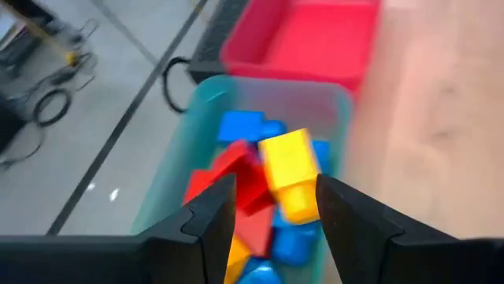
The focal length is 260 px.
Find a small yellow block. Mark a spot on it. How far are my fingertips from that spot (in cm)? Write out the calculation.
Where the fingertips would meet: pixel (277, 189), depth: about 11.0 cm
Small yellow block: pixel (291, 165), depth: about 16.4 cm
Ahead = object depth - fingertip depth = 16.4 - 11.0 = 5.4 cm
Right of the fingertips: about 1.4 cm
Down from the fingertips: about -0.6 cm
Distance = sqrt(ahead^2 + right^2 + down^2) = sqrt(5.4^2 + 1.4^2 + (-0.6)^2) = 5.6 cm
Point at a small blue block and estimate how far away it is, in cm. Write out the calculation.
Pixel: (242, 121)
Edge pixels: (220, 127), (261, 127)
Apparent size = 261 - 220 = 41 px
True size: about 3.8 cm
Depth = focal length * true size / apparent size = 260 * 3.8 / 41 = 24.1 cm
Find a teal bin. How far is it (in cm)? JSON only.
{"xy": [310, 105], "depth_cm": 20.9}
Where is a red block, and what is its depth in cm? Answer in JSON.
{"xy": [253, 226], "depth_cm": 18.3}
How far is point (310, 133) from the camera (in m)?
0.234
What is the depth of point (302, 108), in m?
0.216
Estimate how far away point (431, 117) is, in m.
0.222
